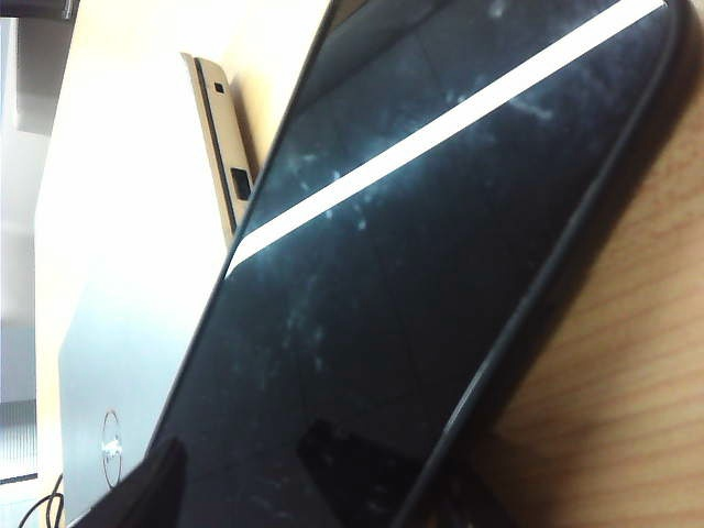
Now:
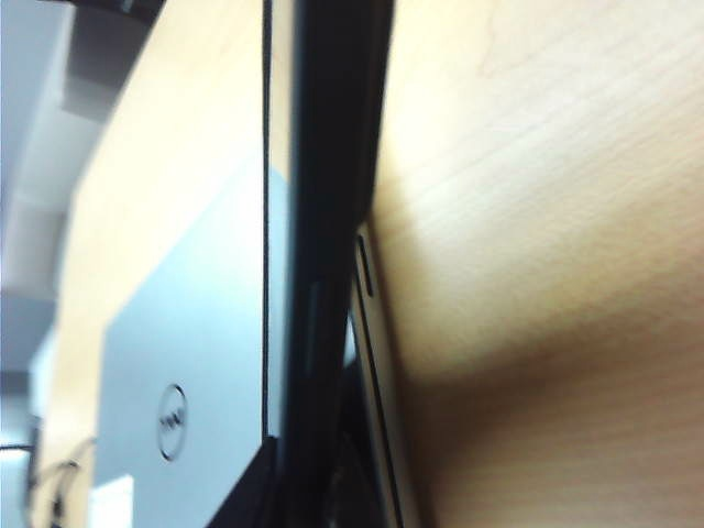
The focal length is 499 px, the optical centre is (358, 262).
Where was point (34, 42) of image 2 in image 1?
out of view
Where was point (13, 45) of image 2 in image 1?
out of view
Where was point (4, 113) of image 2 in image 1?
out of view
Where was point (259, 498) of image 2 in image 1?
on the gripper
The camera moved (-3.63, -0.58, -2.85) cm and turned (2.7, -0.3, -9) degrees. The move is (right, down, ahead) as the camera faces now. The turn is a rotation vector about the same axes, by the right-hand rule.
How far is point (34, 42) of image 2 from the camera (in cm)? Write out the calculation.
Match in image 1: out of view, so can't triangulate
Depth ~ 185.1 cm
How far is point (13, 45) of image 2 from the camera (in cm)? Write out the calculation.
Match in image 1: out of view, so can't triangulate
Depth ~ 183.1 cm
